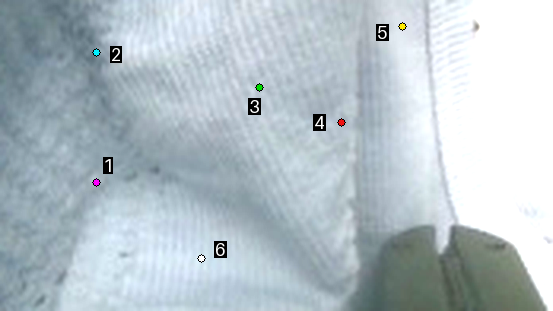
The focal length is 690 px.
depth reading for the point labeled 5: 10 cm.
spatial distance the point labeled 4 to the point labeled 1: 4 cm.
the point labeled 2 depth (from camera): 10 cm.
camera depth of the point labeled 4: 9 cm.
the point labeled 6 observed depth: 10 cm.
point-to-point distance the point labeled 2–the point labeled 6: 3 cm.
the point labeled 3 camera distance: 9 cm.
